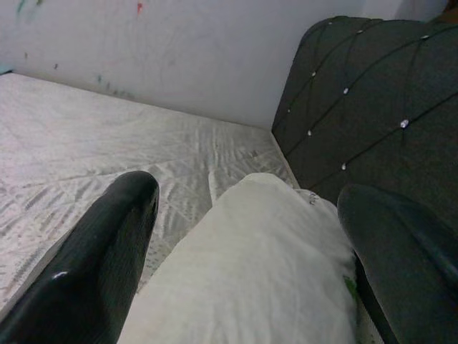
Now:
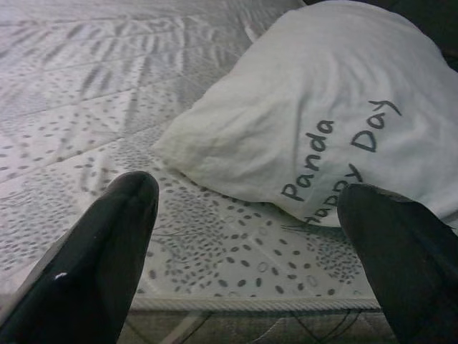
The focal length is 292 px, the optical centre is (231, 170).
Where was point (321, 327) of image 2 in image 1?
out of view
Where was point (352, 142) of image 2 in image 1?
out of view
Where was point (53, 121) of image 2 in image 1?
out of view
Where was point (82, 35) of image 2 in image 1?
[42, 203]
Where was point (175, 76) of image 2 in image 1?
hidden
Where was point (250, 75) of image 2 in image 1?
[139, 325]
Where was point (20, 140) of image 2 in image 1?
out of view
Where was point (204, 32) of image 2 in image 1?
[164, 187]
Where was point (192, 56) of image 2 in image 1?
hidden
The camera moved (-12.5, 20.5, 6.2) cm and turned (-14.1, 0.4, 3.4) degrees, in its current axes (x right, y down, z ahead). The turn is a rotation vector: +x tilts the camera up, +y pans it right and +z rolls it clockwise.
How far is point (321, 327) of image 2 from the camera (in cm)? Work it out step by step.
Same point in image 1: out of view, so can't triangulate
Depth ≈ 26.1 cm
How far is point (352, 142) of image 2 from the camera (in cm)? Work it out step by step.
Same point in image 1: out of view, so can't triangulate
Depth ≈ 26.8 cm
